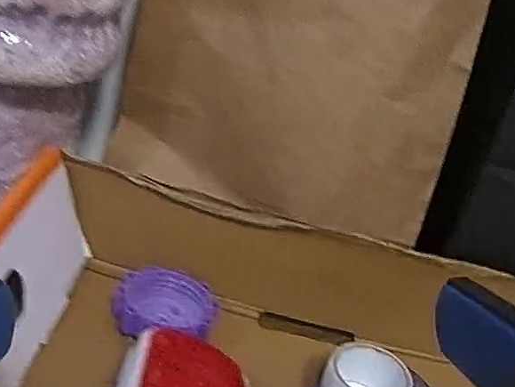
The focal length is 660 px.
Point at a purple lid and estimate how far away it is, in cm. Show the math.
Pixel: (165, 300)
Endpoints: (111, 302), (218, 302)
Size in pixels = 218 − 111 = 107 px
Real size ≈ 5.6 cm
Depth = focal length × real size ÷ size in pixels = 660 × 5.6 ÷ 107 = 34.5 cm
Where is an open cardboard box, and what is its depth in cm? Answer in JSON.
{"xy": [319, 247], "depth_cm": 35.2}
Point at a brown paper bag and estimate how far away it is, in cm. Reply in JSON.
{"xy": [310, 34], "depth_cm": 37.5}
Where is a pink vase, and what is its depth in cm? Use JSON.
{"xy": [26, 7], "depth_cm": 33.1}
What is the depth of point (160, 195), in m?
0.350
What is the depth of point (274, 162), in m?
0.393
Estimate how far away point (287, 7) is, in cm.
37.6
